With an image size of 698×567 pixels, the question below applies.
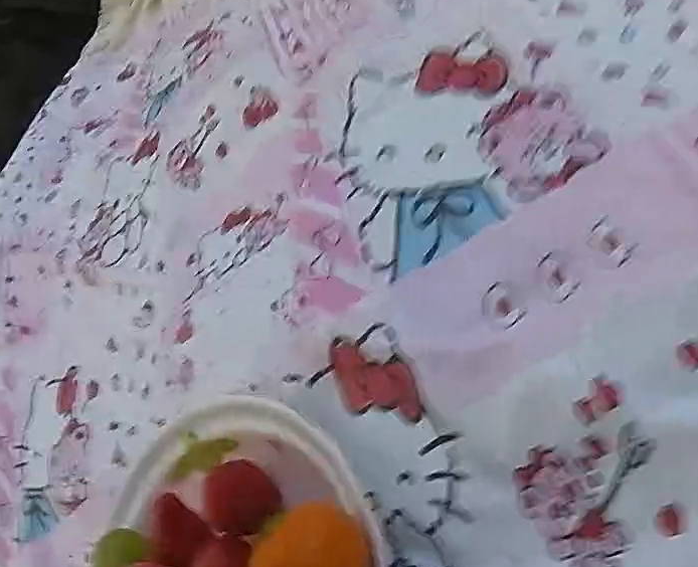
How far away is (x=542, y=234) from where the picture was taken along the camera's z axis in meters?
0.218

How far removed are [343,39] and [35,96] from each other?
809 millimetres

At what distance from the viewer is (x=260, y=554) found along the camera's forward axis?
0.654 ft

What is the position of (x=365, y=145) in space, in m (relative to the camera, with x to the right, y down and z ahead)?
(0.007, -0.068, 0.299)

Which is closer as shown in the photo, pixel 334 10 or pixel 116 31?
pixel 334 10

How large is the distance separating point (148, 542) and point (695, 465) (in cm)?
25.5

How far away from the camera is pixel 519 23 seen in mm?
280

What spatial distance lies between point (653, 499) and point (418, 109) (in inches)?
8.07

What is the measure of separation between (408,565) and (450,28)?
0.262 metres

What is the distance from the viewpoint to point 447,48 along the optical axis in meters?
0.302

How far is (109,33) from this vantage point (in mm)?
820

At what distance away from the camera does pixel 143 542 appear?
0.286 metres

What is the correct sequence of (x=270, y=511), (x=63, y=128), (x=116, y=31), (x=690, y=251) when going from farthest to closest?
(x=116, y=31)
(x=63, y=128)
(x=270, y=511)
(x=690, y=251)

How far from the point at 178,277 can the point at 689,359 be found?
290mm

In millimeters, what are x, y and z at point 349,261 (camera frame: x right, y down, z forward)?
(0, -9, 269)

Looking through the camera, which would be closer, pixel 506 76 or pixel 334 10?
pixel 506 76

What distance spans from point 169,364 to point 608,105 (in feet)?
0.841

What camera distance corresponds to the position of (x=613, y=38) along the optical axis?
0.239 meters

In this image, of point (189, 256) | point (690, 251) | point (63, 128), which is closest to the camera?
point (690, 251)

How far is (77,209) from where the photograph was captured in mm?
523

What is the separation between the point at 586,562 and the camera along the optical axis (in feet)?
0.558

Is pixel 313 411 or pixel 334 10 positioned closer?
pixel 313 411

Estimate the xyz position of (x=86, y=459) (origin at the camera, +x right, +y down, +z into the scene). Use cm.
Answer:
(-16.4, 9.9, 34.7)
